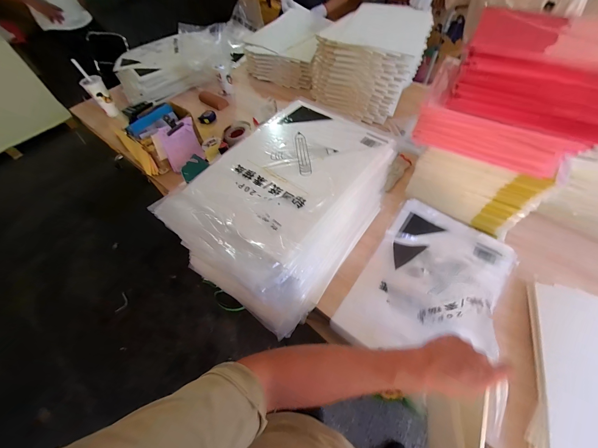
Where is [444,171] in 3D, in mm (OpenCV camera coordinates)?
(405, -147, 718)

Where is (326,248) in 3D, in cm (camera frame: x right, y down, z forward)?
(6.0, 5.4, 57.3)

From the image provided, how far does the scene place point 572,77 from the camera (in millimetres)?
435

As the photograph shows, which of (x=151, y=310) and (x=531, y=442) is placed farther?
(x=151, y=310)

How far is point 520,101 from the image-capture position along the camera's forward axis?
1.611 feet

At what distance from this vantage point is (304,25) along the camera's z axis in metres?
1.46

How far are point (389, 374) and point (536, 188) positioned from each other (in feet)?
1.86

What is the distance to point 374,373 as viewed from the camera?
359 mm

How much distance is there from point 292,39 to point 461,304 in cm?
160.1

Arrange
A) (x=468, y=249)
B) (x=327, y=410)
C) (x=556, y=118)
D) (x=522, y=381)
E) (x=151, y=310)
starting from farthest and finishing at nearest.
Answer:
1. (x=151, y=310)
2. (x=327, y=410)
3. (x=468, y=249)
4. (x=522, y=381)
5. (x=556, y=118)

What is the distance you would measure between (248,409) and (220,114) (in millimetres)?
1196

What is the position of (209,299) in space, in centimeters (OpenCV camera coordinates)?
(-50.2, 42.1, 144.1)

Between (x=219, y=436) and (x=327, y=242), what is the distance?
15.27 inches

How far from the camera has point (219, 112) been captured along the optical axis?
120.0 centimetres

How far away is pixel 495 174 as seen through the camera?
0.65 meters

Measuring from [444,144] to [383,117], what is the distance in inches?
19.09

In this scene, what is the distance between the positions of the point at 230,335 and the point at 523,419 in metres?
1.25

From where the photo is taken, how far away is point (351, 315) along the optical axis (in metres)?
0.68

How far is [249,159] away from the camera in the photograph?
1.933 ft

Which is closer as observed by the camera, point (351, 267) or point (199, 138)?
point (351, 267)

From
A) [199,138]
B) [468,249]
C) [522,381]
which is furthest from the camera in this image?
[199,138]

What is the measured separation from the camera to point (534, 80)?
46.0 cm
